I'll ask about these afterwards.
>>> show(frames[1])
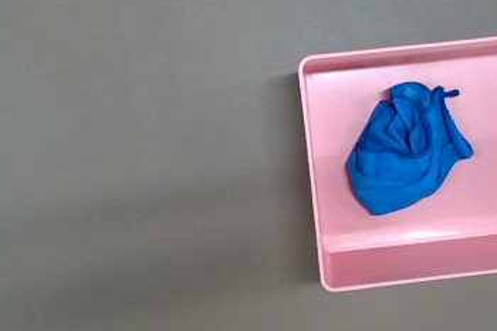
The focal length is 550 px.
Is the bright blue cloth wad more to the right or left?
right
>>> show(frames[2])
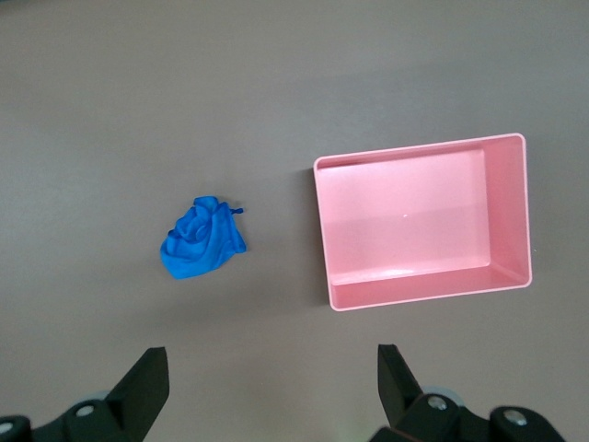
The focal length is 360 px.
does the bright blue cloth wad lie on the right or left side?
left
